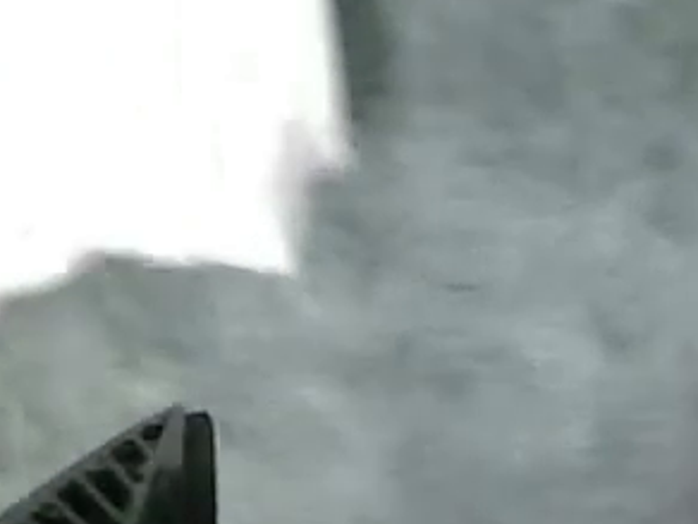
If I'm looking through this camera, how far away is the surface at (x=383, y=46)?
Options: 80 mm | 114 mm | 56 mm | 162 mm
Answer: 162 mm
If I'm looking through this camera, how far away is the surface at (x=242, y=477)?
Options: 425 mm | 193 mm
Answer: 193 mm
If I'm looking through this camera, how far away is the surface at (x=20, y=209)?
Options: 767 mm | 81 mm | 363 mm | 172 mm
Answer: 172 mm
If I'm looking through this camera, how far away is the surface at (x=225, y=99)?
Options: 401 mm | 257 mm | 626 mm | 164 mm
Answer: 164 mm
